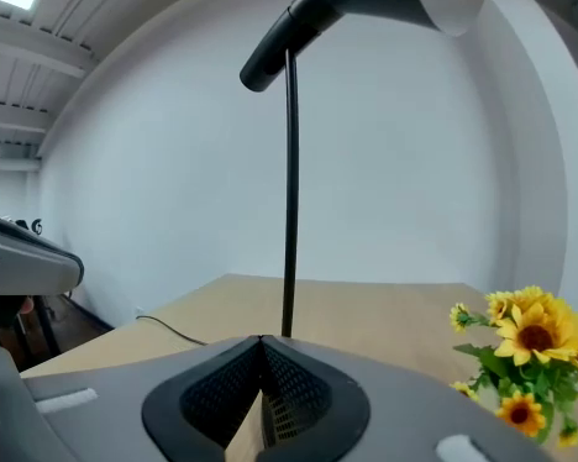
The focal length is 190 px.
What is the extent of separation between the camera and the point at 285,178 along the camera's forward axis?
70.1 cm

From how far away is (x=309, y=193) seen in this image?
68.3 cm

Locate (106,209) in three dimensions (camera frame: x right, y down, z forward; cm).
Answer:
(-132.3, -18.9, 98.6)

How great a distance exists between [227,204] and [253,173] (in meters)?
0.170

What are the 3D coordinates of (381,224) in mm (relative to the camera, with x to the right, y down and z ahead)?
(321, -26, 634)

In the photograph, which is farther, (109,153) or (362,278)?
(109,153)

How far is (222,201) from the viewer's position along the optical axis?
0.764 m

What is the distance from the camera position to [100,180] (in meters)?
0.995

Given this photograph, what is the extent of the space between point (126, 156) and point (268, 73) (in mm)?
1283

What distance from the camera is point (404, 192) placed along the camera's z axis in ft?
2.004

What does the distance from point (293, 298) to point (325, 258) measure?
1.686 ft

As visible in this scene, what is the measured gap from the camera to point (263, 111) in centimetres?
70.2

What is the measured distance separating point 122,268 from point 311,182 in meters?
1.336

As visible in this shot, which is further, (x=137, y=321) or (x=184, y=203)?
(x=184, y=203)

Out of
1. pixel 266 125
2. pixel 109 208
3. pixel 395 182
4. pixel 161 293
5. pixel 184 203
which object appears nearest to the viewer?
pixel 395 182

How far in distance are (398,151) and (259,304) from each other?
0.681m

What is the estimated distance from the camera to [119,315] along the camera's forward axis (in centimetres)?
103.7

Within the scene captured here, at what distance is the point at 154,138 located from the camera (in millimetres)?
838

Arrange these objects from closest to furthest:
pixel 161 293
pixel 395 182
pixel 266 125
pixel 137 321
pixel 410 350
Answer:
pixel 410 350
pixel 137 321
pixel 395 182
pixel 266 125
pixel 161 293

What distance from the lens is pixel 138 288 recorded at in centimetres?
94.0

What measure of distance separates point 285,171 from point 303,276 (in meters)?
0.405

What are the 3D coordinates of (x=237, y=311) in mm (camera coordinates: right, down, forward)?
(-124, 202, 425)

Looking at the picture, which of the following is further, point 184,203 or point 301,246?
point 184,203
